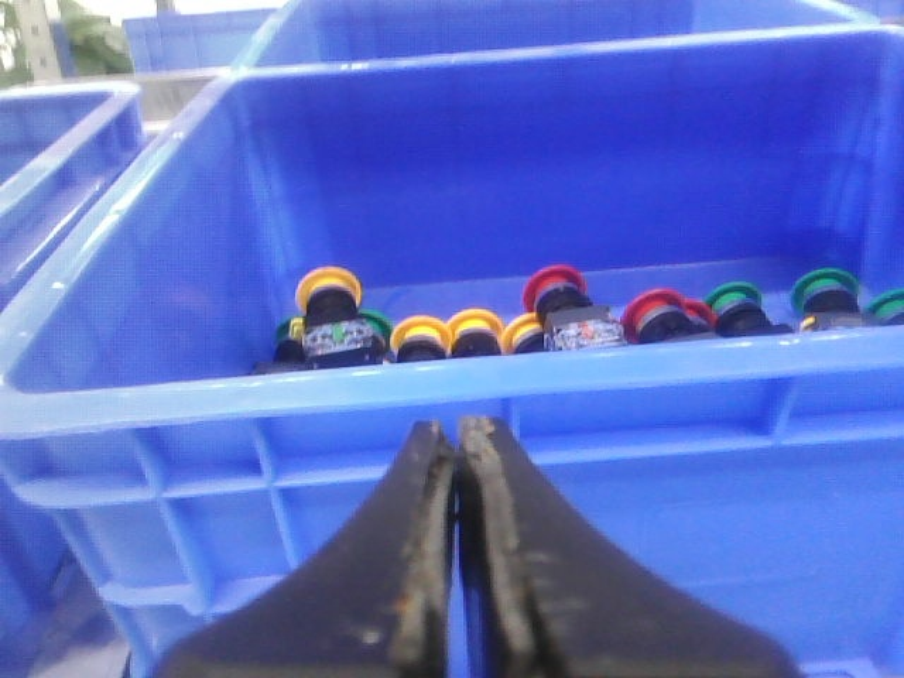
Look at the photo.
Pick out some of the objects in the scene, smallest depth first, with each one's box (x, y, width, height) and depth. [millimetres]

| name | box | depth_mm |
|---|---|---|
| blue plastic bin | [0, 27, 904, 651] | 195 |
| blue plastic bin | [0, 483, 65, 184] | 294 |
| blue plastic bin | [0, 83, 144, 228] | 336 |
| black red-capped plastic part | [622, 288, 64, 55] | 383 |
| black red-capped plastic part | [523, 264, 65, 48] | 405 |
| black yellow-capped plastic part | [501, 312, 43, 41] | 405 |
| black yellow-capped plastic part | [295, 267, 68, 47] | 407 |
| black yellow-capped plastic part | [390, 315, 62, 38] | 412 |
| black red-capped plastic part | [684, 298, 34, 31] | 415 |
| black yellow-capped plastic part | [446, 308, 58, 32] | 416 |
| black green-capped plastic part | [359, 309, 34, 37] | 421 |
| black green-capped plastic part | [705, 281, 58, 34] | 426 |
| black green-capped plastic part | [791, 267, 69, 47] | 427 |
| blue plastic bin | [123, 10, 150, 62] | 1375 |

